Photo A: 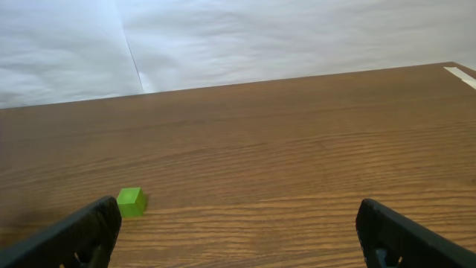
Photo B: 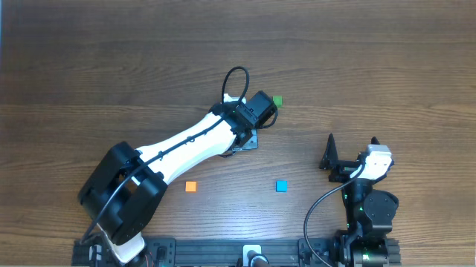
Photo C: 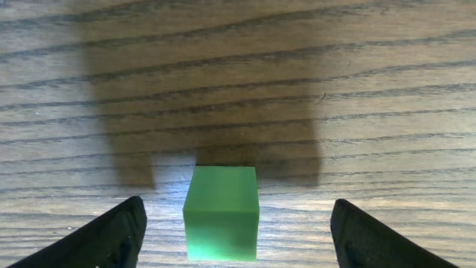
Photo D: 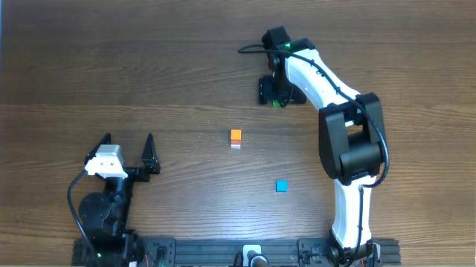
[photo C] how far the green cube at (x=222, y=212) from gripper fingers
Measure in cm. around 1.7 cm
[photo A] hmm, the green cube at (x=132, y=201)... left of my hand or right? left
